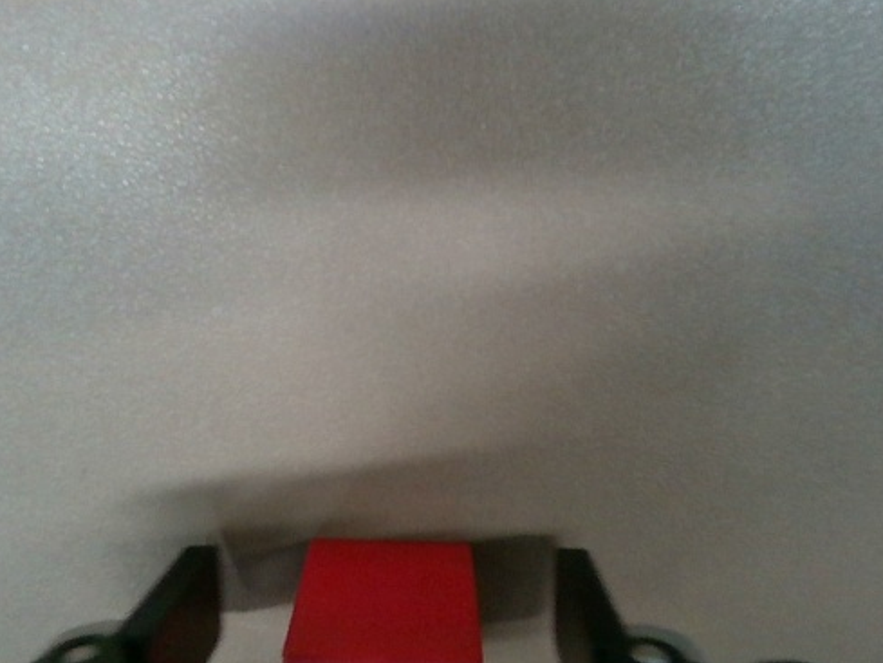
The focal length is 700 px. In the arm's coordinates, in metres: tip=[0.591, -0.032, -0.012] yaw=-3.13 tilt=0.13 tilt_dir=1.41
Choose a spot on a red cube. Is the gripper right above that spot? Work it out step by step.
Red cube: at (385, 638)
Going straight down, the gripper lands at: (387, 603)
Gap right in the picture ≈ 0.003 m
Gap up in the picture ≈ 0.015 m (measured in the arm's xy plane; from this camera angle, the point appears below the landing spot)
Picture right, in the arm's axes = (cos(yaw), sin(yaw)) = (cos(-3.13), sin(-3.13)) = (-1.000, -0.012)
Picture up, in the arm's axes = (-sin(yaw), cos(yaw)) = (0.012, -1.000)
Move = gap right * picture right + gap up * picture up = 0.003 * (-1.000, -0.012) + 0.015 * (0.012, -1.000) = (-0.003, -0.015) m
Target = tip + move = (0.591, -0.032) + (-0.003, -0.015) = (0.588, -0.047) m
Distance to move = sqrt((-0.003)^2 + (-0.015)^2) = 0.015 m
Lined up (within 0.02 m)? 0.015 < 0.02, so yes
